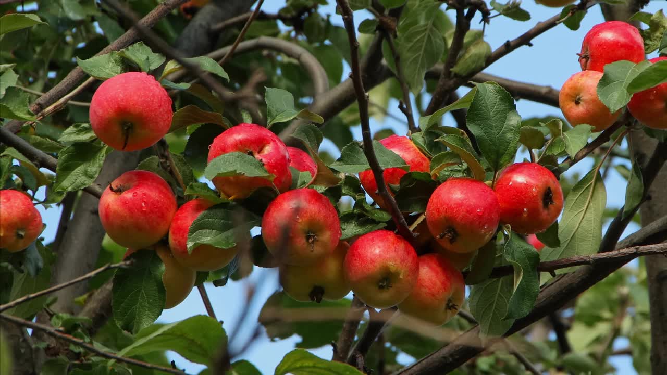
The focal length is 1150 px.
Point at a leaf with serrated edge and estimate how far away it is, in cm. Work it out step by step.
Pixel: (580, 220)
Endpoints: (560, 272), (599, 173)
Size in the image = sqrt((599 - 560)**2 + (272 - 173)**2) = 106 px
True size ~ 7.4 cm
Depth = focal length * true size / size in the image = 1150 * 7.4 / 106 = 80.3 cm
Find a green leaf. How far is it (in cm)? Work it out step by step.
Pixel: (181, 339)
Endpoints: (117, 353), (225, 336)
Size in the image = sqrt((225 - 117)**2 + (353 - 336)**2) = 109 px
True size ~ 7.0 cm
Depth = focal length * true size / size in the image = 1150 * 7.0 / 109 = 73.9 cm
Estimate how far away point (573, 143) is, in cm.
70.8
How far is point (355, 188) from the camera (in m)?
0.737
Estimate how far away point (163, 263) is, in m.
0.734
